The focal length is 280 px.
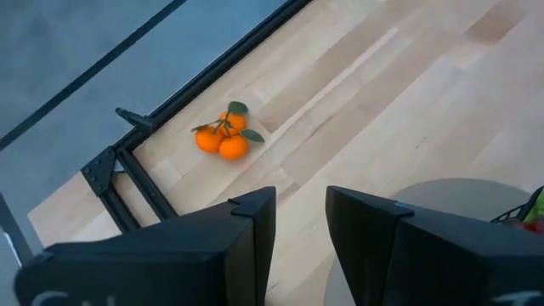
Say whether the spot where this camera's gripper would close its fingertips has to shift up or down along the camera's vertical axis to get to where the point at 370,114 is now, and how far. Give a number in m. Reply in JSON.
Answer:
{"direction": "up", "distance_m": 0.084}

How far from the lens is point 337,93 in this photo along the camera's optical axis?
1.468ft

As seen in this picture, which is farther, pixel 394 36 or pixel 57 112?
pixel 57 112

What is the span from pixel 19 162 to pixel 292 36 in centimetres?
159.6

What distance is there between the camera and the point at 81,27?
1.64 m

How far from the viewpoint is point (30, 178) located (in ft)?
4.37

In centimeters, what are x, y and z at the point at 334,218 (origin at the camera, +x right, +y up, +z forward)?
(2.1, -2.2, 9.4)

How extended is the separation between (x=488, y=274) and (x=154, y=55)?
5.596 ft

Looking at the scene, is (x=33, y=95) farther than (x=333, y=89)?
Yes

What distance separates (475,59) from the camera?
1.446 ft

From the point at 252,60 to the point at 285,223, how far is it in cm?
28.5

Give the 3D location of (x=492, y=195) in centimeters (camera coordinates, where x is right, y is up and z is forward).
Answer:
(29.8, -5.5, 37.1)

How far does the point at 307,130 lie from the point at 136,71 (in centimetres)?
137.5

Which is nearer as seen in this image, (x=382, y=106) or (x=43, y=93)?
(x=382, y=106)

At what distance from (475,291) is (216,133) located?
391 mm

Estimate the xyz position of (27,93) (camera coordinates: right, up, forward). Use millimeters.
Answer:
(-1373, 348, 1515)

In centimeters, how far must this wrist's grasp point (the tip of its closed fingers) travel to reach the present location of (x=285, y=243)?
29.1

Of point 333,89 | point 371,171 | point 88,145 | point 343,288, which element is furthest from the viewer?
point 88,145

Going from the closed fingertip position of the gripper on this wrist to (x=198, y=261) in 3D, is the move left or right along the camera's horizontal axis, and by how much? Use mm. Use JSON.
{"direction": "left", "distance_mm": 20}

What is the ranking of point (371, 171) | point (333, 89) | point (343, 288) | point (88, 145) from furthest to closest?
1. point (88, 145)
2. point (333, 89)
3. point (371, 171)
4. point (343, 288)

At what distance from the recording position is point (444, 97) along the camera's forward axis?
42.5 centimetres

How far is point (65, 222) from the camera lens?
0.42 m

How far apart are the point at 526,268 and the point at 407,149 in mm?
405

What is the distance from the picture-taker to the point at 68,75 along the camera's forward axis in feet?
5.00

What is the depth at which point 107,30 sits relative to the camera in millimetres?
1607

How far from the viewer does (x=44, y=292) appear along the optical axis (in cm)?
3.6

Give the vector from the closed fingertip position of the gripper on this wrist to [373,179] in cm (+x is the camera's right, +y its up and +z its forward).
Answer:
(13.3, -1.6, 28.7)
